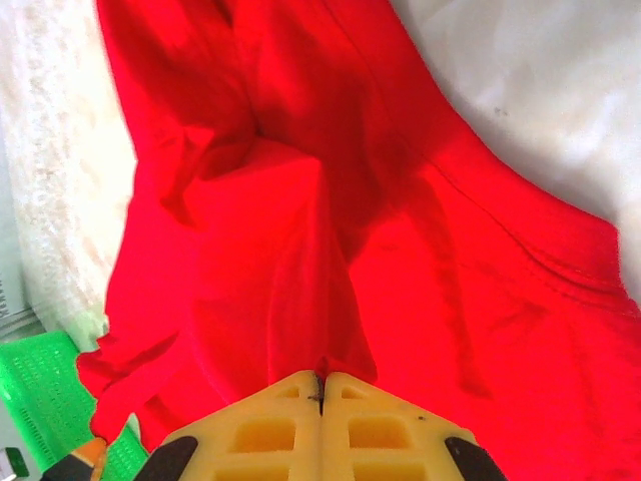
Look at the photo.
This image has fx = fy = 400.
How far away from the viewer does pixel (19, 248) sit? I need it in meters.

~0.659 m

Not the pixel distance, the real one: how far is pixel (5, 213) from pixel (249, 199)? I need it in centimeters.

~60.4 cm

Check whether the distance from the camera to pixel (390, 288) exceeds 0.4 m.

no

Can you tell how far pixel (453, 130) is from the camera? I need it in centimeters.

~13.3 cm

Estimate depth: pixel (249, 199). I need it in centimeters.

~17.4 cm

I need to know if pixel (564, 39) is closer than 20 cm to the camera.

yes

